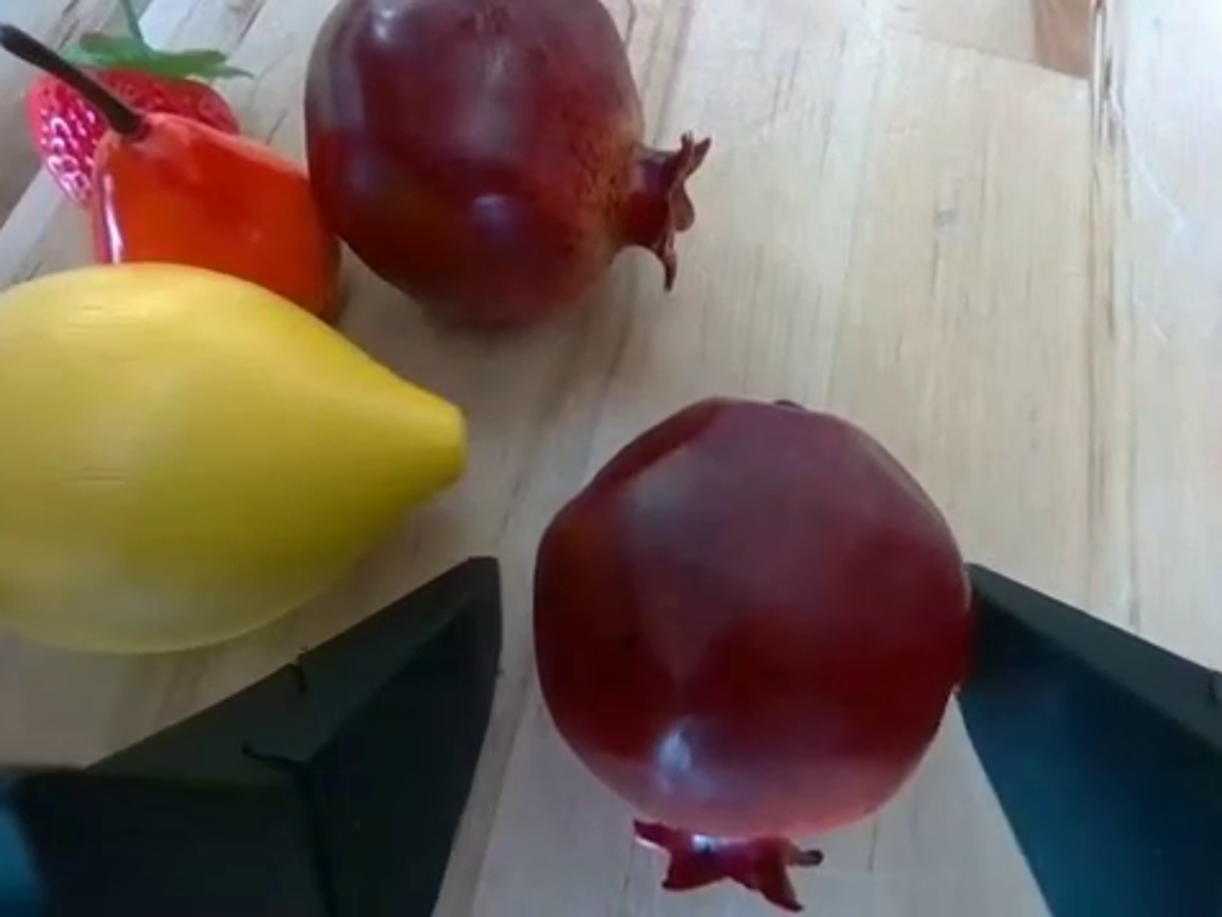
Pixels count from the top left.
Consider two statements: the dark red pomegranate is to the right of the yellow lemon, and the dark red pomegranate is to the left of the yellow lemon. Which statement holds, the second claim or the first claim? the first claim
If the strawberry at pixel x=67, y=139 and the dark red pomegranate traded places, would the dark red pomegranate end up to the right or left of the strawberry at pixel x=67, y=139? left
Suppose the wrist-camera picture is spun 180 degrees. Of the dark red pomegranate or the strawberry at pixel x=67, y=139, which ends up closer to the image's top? the dark red pomegranate
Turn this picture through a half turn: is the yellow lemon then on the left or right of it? right
